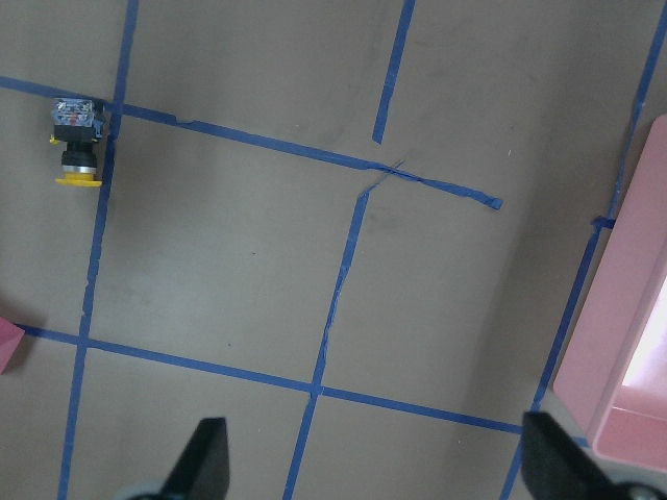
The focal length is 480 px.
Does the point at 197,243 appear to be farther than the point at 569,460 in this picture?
Yes

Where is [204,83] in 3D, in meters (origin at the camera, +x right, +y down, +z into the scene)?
(-0.121, -0.156, 0.448)

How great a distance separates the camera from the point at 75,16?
1.424 feet

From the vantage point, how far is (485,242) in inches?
19.02

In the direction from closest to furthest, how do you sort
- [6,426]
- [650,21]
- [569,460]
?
[569,460]
[650,21]
[6,426]

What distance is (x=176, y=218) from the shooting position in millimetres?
472

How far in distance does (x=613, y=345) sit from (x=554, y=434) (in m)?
0.360

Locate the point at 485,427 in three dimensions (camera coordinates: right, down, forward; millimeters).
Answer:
(163, 191, 524)

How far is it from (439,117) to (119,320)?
14.79 inches

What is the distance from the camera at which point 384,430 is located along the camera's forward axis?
0.522 meters

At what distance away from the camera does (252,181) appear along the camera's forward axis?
18.37 inches

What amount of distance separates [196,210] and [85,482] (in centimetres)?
32.9

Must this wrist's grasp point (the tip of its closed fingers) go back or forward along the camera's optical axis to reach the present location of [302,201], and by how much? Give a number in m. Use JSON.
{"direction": "forward", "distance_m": 0.311}

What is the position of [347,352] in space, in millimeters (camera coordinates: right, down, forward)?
(13, 105, 503)

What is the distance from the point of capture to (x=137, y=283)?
0.484m

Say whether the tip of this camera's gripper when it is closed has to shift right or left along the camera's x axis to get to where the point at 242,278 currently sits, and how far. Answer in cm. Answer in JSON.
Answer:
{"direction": "left", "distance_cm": 10.5}

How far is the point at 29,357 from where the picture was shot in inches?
19.59

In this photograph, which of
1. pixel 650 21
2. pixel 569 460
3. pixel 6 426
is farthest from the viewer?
pixel 6 426

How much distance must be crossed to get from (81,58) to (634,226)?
1.750ft

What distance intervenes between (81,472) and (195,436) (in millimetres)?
497

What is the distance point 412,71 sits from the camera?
17.69 inches

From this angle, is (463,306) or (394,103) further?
(463,306)

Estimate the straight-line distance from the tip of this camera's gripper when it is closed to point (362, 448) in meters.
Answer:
0.398

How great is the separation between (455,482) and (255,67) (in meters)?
0.484

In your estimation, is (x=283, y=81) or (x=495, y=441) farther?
(x=495, y=441)

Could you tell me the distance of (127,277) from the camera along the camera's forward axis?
0.483 meters

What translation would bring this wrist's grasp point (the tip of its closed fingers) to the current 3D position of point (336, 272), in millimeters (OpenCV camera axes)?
(-11, -37, 326)
